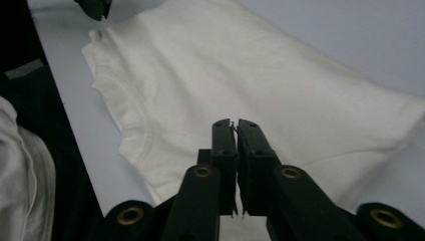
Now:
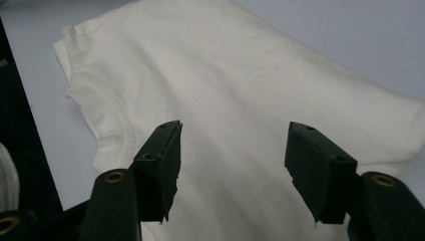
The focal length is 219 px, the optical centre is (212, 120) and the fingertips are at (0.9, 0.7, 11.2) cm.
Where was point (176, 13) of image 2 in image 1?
[189, 18]
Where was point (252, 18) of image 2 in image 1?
[258, 21]
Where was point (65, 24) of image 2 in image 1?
[91, 29]
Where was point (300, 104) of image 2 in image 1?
[299, 99]
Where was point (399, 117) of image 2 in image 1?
[388, 109]
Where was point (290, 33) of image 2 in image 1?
[293, 34]
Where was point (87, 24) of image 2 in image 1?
[111, 29]
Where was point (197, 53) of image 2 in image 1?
[208, 54]
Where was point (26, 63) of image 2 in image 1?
[58, 65]
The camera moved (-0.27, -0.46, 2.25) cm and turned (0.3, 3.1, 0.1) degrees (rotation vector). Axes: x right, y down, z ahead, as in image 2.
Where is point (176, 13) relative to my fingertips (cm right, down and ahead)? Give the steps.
In image 1: (189, 18)
Lens distortion: small
Without the rotation = (189, 18) rotated by (-0.3, -3.1, -0.1) degrees = (177, 19)
Parallax in y = 19 − 13 = 6 px, too small to triangulate
Estimated depth ≈ 23.6 cm
Right of the camera = (x − centre x) × depth ÷ focal length = (176 − 212) × 23.6 ÷ 219 = -3.9 cm
Down from the camera = (y − centre y) × depth ÷ focal length = (13 − 120) × 23.6 ÷ 219 = -11.5 cm
Offset = (right, down, depth) − fingertips = (-3.9, -11.5, 23.6) − (0.9, 0.7, 11.2) = (-4.8, -12.2, 12.4) cm
Between the fingers? no
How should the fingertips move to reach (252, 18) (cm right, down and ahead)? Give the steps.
In image 1: (258, 21)
Lens distortion: small
Without the rotation = (258, 21) rotated by (-0.3, -3.1, -0.1) degrees = (245, 23)
Parallax in x = 245 − 252 = -7 px, too small to triangulate
Estimated depth ≈ 21.6 cm
Right of the camera = (x − centre x) × depth ÷ focal length = (252 − 212) × 21.6 ÷ 219 = 3.9 cm
Down from the camera = (y − centre y) × depth ÷ focal length = (18 − 120) × 21.6 ÷ 219 = -10.1 cm
Offset = (right, down, depth) − fingertips = (3.9, -10.1, 21.6) − (0.9, 0.7, 11.2) = (3.0, -10.8, 10.4) cm
Between the fingers? no
